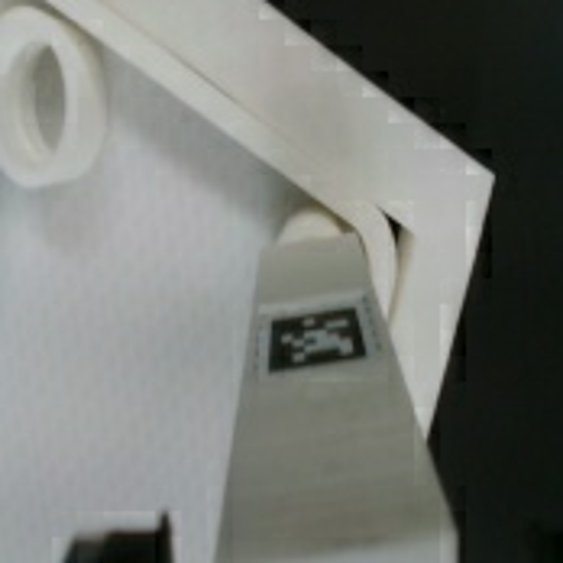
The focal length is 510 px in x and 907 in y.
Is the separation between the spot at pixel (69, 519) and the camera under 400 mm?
Yes
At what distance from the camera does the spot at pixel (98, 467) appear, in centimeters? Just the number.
21.4
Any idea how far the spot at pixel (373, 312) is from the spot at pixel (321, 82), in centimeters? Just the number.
6.8
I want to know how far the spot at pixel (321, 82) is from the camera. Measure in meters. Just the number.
0.168
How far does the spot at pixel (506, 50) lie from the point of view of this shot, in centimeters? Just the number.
18.9
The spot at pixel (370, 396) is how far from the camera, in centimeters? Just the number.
8.8
